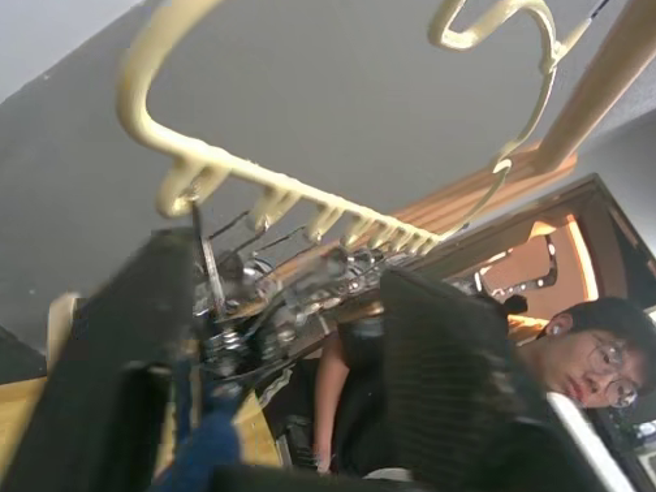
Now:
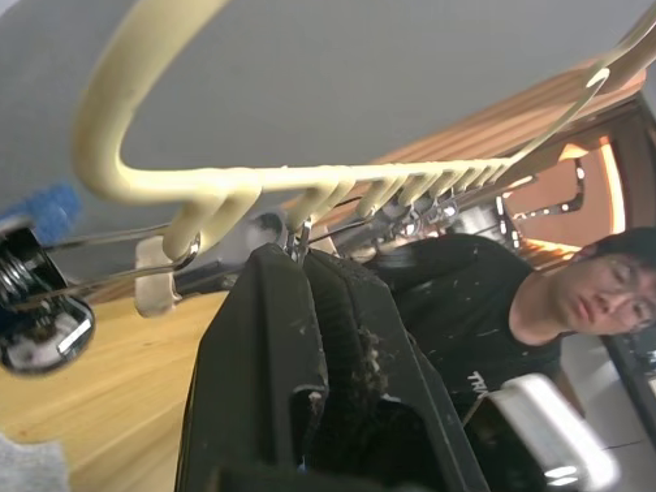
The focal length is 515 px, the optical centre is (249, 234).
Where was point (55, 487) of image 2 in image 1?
out of view
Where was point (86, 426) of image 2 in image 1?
hidden
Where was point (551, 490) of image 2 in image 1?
out of view
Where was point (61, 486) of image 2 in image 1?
out of view
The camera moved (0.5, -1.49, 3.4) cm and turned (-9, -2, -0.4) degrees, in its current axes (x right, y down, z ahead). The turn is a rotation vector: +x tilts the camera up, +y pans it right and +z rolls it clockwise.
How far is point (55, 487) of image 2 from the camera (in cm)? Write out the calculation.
Match in image 1: out of view, so can't triangulate
Estimated depth ≈ 30.8 cm
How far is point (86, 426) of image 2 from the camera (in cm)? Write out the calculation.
Match in image 1: hidden, so can't triangulate
Estimated depth ≈ 35.4 cm
